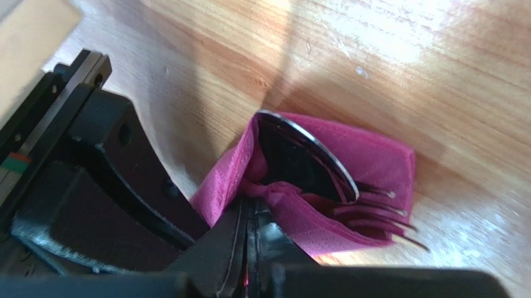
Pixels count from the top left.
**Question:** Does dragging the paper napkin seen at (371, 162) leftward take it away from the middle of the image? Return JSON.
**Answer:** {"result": "no"}

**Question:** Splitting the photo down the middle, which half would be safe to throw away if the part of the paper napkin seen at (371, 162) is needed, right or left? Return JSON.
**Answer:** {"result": "left"}

